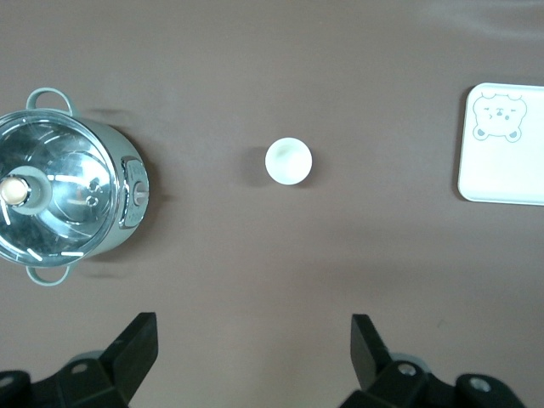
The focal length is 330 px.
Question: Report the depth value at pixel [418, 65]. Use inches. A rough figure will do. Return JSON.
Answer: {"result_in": 24}

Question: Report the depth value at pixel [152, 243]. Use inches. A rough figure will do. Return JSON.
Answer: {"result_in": 25}

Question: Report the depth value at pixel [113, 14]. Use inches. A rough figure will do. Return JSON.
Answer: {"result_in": 24}

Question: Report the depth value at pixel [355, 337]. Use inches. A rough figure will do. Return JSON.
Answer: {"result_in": 6}

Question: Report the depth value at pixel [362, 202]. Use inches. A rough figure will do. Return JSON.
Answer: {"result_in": 25}

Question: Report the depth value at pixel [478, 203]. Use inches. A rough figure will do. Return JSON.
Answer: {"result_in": 25}

